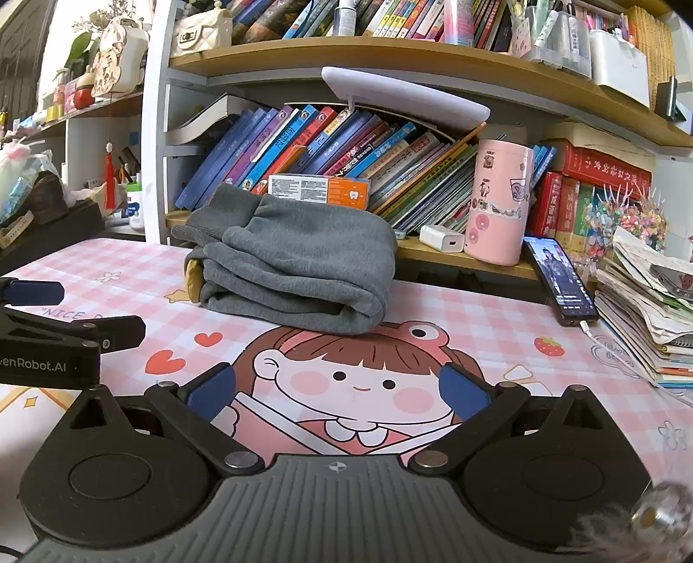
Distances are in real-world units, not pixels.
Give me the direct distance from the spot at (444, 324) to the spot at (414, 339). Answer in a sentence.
From the spot at (444, 324) to the spot at (414, 339) it is 5.0 cm.
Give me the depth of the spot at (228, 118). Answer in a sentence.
Measured from the camera, the spot at (228, 118) is 46.7 cm away.
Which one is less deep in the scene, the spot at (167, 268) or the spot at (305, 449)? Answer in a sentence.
Comparing the spot at (167, 268) with the spot at (305, 449), the nearer to the camera is the spot at (305, 449).
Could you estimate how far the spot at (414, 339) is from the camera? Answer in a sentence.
The camera is separated from the spot at (414, 339) by 28.8 cm.
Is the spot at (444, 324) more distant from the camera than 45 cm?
no
